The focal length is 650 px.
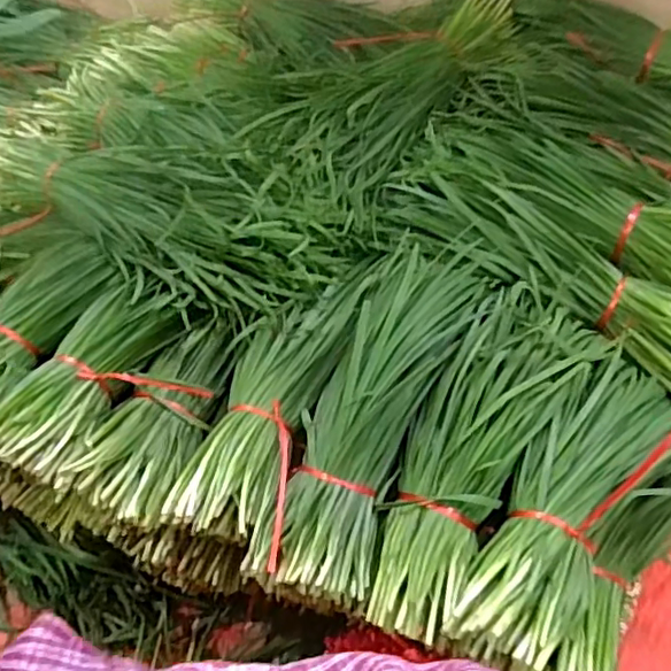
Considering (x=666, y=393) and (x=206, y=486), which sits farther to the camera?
(x=666, y=393)

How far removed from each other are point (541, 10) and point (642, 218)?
44.6cm

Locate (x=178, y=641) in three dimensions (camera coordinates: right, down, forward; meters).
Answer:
(-0.182, 0.354, 0.755)

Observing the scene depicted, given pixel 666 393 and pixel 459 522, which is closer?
pixel 459 522

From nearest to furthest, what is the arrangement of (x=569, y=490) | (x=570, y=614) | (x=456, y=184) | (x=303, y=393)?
1. (x=570, y=614)
2. (x=569, y=490)
3. (x=303, y=393)
4. (x=456, y=184)

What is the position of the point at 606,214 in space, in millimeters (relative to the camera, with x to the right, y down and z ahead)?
(312, -140, 752)

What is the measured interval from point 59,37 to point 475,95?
2.945 ft

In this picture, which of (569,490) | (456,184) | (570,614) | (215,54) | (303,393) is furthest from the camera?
(215,54)

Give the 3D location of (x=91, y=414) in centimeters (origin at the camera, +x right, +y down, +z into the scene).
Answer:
(-26.2, 8.5, 70.1)

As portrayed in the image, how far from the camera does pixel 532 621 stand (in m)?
0.537

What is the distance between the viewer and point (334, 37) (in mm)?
1058

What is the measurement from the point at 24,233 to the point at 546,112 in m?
0.700

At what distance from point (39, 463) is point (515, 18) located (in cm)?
90.6

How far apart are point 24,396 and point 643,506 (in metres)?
0.642

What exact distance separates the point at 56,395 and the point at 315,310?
0.292 metres

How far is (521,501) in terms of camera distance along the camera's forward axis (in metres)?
0.611

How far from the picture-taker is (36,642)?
0.771ft

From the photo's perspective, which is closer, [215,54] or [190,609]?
[190,609]

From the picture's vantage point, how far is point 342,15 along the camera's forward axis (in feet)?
3.742

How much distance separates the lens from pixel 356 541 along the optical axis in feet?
1.994

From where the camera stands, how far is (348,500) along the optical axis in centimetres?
61.5

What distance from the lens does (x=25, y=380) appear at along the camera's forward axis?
2.317 ft

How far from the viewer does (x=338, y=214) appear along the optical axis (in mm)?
768
